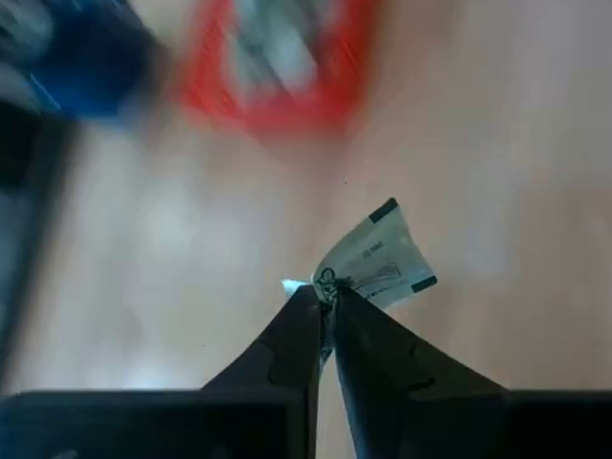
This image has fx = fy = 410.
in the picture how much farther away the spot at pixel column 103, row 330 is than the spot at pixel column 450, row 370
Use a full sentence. Compared with the spot at pixel column 450, row 370, the spot at pixel column 103, row 330 is farther from the lens by 266 mm.
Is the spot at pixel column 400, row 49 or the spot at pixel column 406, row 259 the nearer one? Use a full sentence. Of the spot at pixel column 400, row 49 and the spot at pixel column 406, row 259, nearest the camera position is the spot at pixel column 406, row 259.
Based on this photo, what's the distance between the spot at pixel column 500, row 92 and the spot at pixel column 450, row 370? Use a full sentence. A straight line from the spot at pixel column 500, row 92 to the spot at pixel column 450, row 370 would be 179 mm long.
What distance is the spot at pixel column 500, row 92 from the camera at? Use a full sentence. The spot at pixel column 500, row 92 appears at a camera distance of 202 mm.
